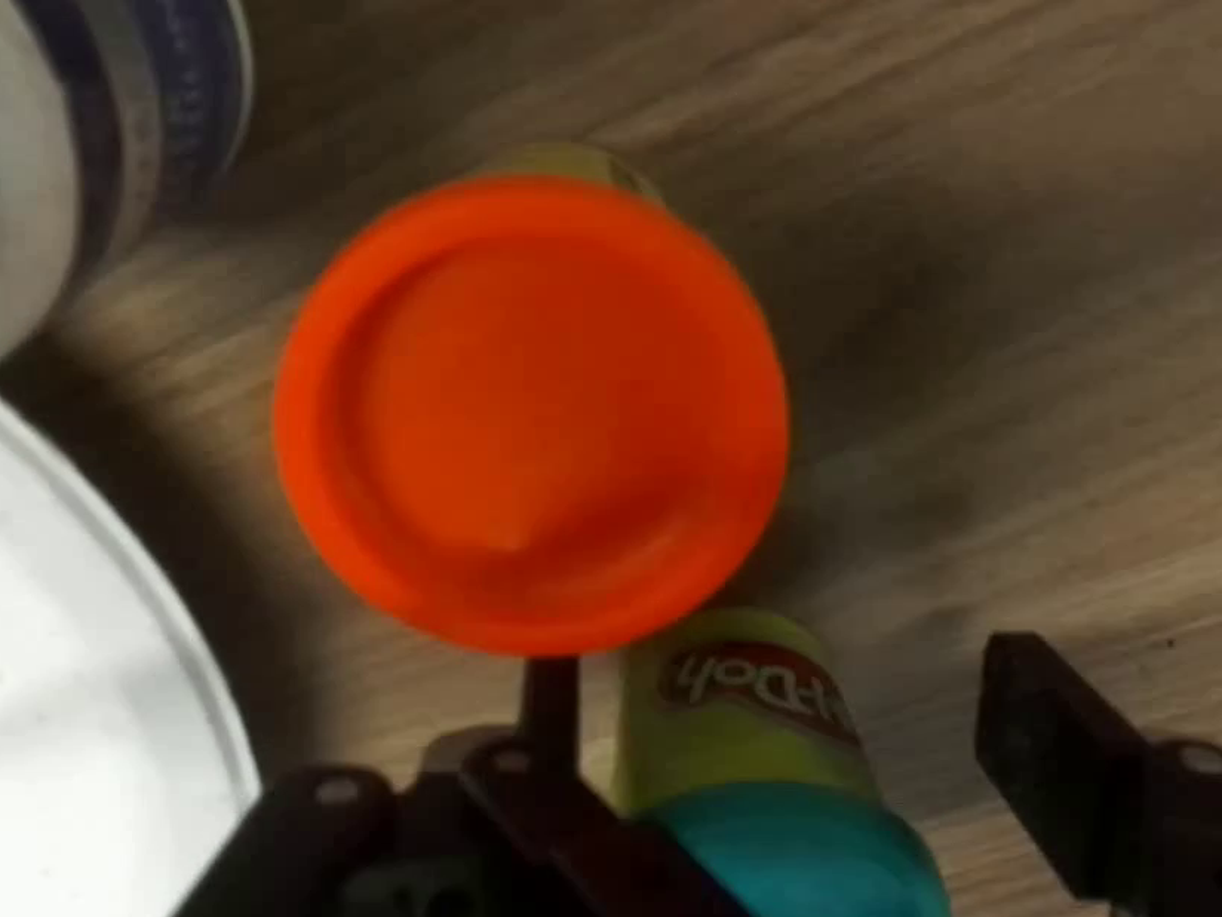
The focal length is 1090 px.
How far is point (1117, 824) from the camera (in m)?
0.126
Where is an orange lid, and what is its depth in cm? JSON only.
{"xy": [533, 395], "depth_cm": 10.8}
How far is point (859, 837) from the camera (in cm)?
13.4
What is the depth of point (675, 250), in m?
0.097
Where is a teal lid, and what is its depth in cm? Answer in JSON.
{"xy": [823, 862], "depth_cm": 13.1}
